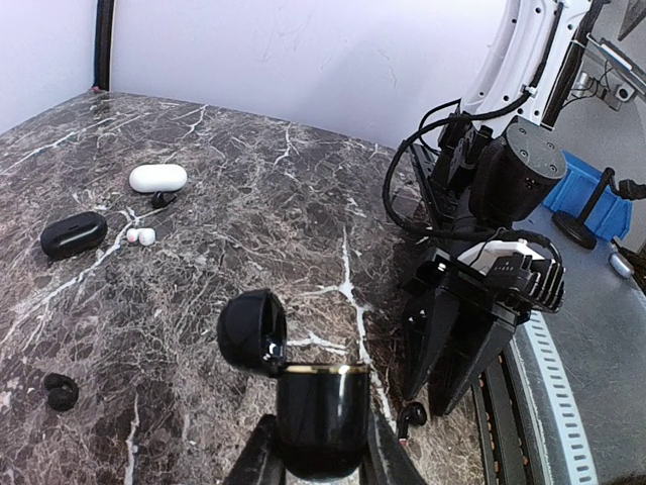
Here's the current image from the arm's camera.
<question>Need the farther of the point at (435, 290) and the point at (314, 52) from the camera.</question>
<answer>the point at (314, 52)</answer>
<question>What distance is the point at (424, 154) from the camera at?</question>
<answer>0.649 m</answer>
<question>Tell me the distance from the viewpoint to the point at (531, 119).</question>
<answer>0.265 m</answer>
